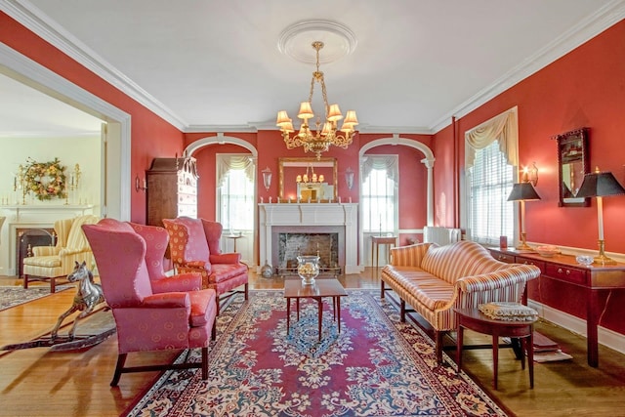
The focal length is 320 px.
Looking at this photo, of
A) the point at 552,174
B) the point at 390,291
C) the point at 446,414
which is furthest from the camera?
the point at 390,291

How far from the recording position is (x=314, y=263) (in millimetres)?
3779

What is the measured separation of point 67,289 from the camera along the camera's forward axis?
17.1 ft

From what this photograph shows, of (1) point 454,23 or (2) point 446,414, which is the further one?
(1) point 454,23

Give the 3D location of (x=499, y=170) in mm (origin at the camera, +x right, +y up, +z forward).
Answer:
(2755, 561, 4750)

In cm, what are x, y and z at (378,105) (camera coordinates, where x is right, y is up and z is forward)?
(111, 173, 544)

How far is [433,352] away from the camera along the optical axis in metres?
2.89

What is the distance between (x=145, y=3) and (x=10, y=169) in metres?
6.29

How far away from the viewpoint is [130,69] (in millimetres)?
4008

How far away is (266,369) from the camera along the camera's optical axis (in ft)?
8.49

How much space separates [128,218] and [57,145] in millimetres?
3866

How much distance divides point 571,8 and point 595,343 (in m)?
2.83

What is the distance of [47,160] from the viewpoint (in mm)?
6691

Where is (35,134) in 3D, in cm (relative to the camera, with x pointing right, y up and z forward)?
(-571, 153, 664)

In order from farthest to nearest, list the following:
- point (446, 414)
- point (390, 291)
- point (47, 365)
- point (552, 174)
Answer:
point (390, 291), point (552, 174), point (47, 365), point (446, 414)

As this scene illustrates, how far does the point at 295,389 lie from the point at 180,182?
3.85 metres

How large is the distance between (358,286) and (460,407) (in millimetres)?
3337

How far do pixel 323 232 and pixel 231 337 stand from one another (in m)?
3.57

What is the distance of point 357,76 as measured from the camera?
13.9 feet

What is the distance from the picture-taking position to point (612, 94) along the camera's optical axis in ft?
9.53

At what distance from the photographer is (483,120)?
16.4 ft

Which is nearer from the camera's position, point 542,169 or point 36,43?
point 36,43
